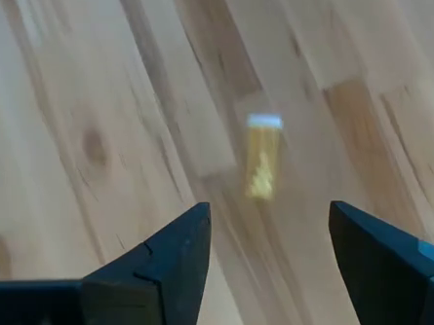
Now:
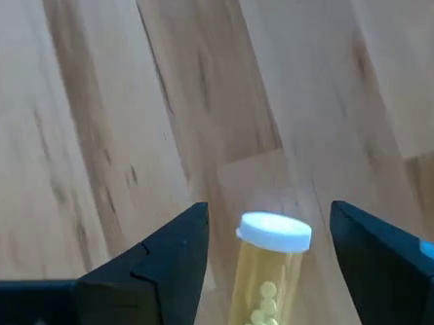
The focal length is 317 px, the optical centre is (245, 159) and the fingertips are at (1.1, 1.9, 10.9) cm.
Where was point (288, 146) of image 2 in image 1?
[265, 87]
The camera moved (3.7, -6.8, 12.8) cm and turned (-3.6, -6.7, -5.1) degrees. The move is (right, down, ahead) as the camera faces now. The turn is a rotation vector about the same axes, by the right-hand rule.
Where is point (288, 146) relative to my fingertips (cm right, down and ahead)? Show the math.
In image 1: (265, 87)
Lens distortion: small
Corrected for the turn = (265, 87) rotated by (3.6, 6.7, 5.1) degrees = (311, 68)
Disparity in y = 68 - 146 = -78 px
Pixels from centre = 68 - 159 = -91 px
Depth = (focal length * move down - pixels from centre * move ahead) / disparity = (317 * (-6.8) - (-91) * 12.8) / (-78) = (-2155.6 - (-1164.8)) / (-78) = -990.8 / (-78) = 12.7 cm
Right of the camera = (x - centre x) * depth / focal length = (288 - 245) * 12.7 / 317 = 1.7 cm
Down from the camera = (y - centre y) * depth / focal length = (146 - 159) * 12.7 / 317 = -0.5 cm
From the fingertips = (right, down, depth) - fingertips = (1.7, -0.5, 12.7) - (1.1, 1.9, 10.9) = (0.6, -2.4, 1.8) cm
Would the fingertips close on that exact spot? no
